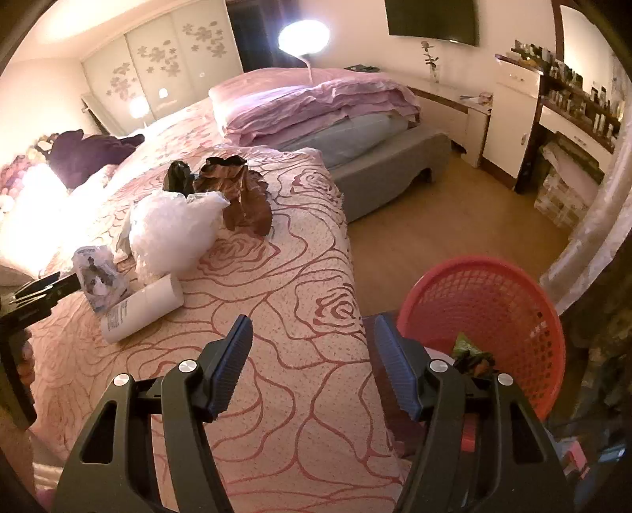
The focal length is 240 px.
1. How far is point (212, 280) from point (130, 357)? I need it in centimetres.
I get 11.3 centimetres.
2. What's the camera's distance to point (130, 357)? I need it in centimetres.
Around 16.2 centimetres.
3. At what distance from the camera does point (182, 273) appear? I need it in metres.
Roughly 0.214 metres.
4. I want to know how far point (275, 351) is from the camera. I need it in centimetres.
I'd say 15.9 centimetres.
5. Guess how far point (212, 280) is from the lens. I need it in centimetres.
I'd estimate 20.7 centimetres.
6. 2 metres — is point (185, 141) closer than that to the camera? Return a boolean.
True
